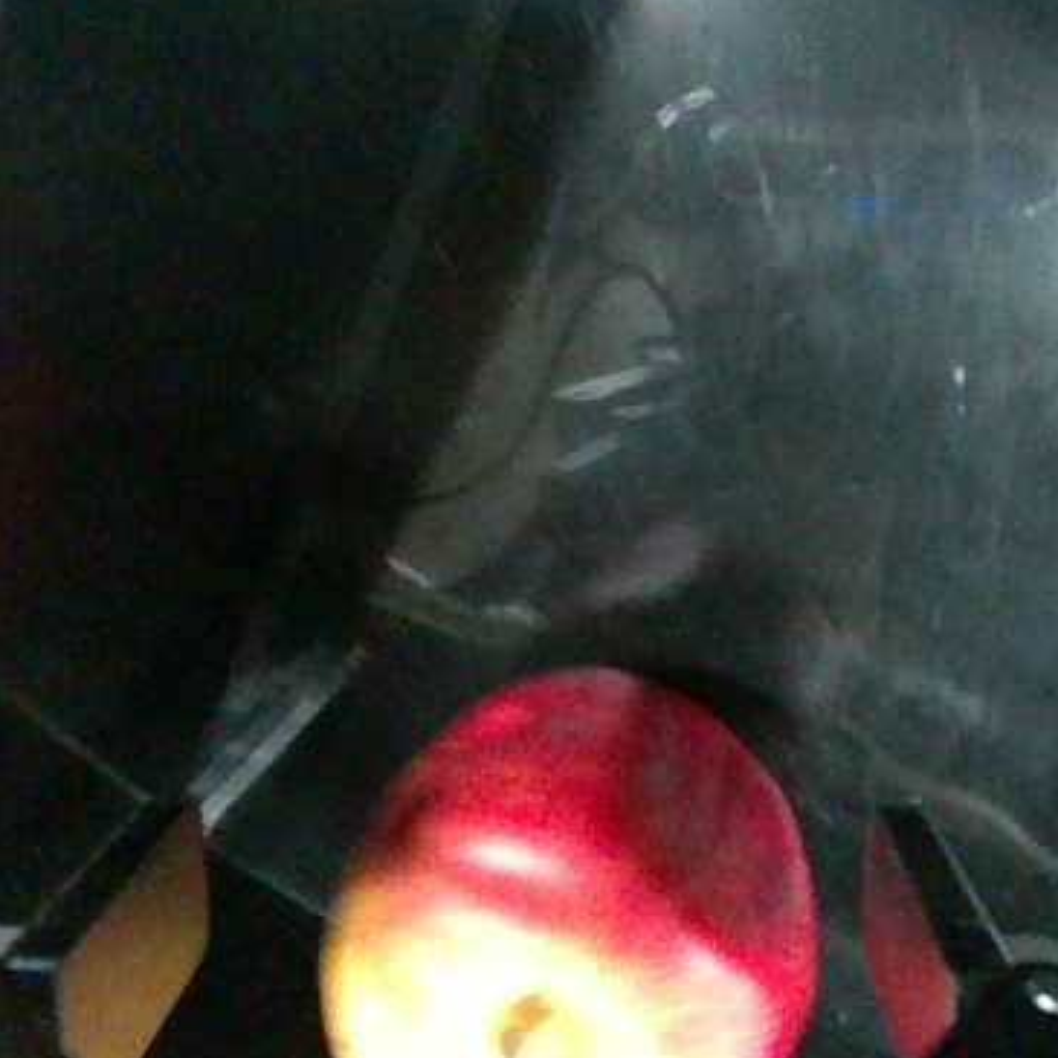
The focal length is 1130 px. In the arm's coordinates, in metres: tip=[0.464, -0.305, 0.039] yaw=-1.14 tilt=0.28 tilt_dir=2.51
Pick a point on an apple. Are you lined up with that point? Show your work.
Apple: pixel (572, 905)
Going straight down, the gripper lands at: (535, 866)
Error right in the image ≈ 0.010 m
Error up in the image ≈ 0.008 m, after correcting for the viewing angle (in raw pixels, the point is below the landing spot)
Image right, in the arm's axes = (cos(yaw), sin(yaw)) = (cos(-1.14), sin(-1.14)) = (0.418, -0.909)
Image up, in the arm's axes = (-sin(yaw), cos(yaw)) = (0.909, 0.418)
Move = error right × image right + error up × image up = 0.010 × (0.418, -0.909) + 0.008 × (0.909, 0.418) = (0.011, -0.006) m
Goal = tip + move = (0.464, -0.305) + (0.011, -0.006) = (0.475, -0.311) m
Distance to move = √(0.011² + (-0.006)²) = 0.013 m
Lined up (within 0.02 m)? 0.013 < 0.02, so yes
